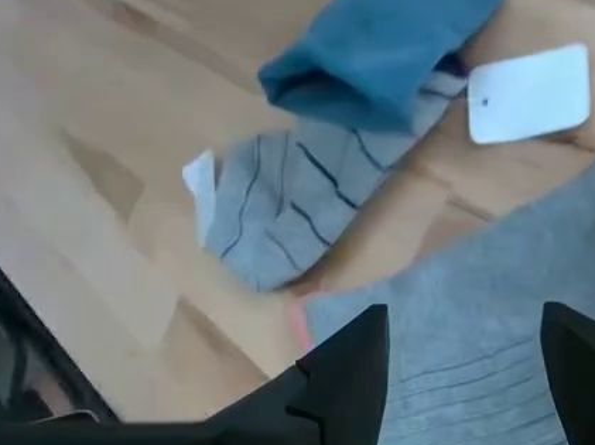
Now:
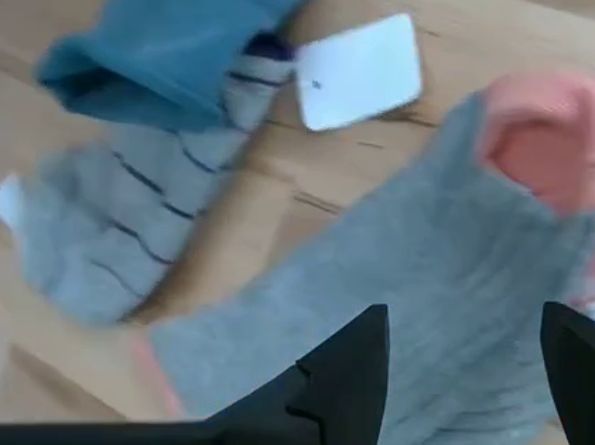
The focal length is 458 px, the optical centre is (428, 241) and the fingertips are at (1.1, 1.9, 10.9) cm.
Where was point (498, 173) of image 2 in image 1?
out of view
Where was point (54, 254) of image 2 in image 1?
[237, 225]
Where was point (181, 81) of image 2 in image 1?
[388, 89]
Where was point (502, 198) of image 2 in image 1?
out of view
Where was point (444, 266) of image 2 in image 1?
[592, 284]
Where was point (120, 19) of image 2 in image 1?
[337, 31]
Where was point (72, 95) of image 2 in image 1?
[279, 92]
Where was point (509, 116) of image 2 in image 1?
out of view
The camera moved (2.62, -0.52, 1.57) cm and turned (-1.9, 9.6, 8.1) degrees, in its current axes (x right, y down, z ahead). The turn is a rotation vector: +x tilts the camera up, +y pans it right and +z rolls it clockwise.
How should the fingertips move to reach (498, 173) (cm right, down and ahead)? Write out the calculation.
In image 1: out of view, so can't triangulate
Depth ≈ 12.9 cm
Right of the camera = (x - centre x) * depth / focal length = (498 - 428) * 12.9 / 458 = 2.0 cm
Down from the camera = (y - centre y) * depth / focal length = (173 - 241) * 12.9 / 458 = -1.9 cm
Offset = (right, down, depth) - fingertips = (2.0, -1.9, 12.9) - (1.1, 1.9, 10.9) = (0.9, -3.8, 2.0) cm
Between the fingers? no
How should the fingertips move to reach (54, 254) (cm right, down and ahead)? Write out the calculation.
In image 1: (237, 225)
Lens distortion: small
Corrected for the turn = (237, 225) rotated by (1.9, -9.6, -8.1) degrees = (138, 243)
Disparity in x = 138 - 54 = 84 px
Pixels from centre = 138 - 428 = -290 px
Depth = (focal length * move right - pixels from centre * move ahead) / disparity = (458 * 2.62 - (-290) * 1.57) / 84 = (1199.96 - (-455.3)) / 84 = 1655.26 / 84 = 19.7 cm
Right of the camera ≈ -16.4 cm
Down from the camera ≈ 0.6 cm
Offset = (right, down, depth) - fingertips = (-16.4, 0.6, 19.7) - (1.1, 1.9, 10.9) = (-17.5, -1.3, 8.8) cm
Between the fingers? no
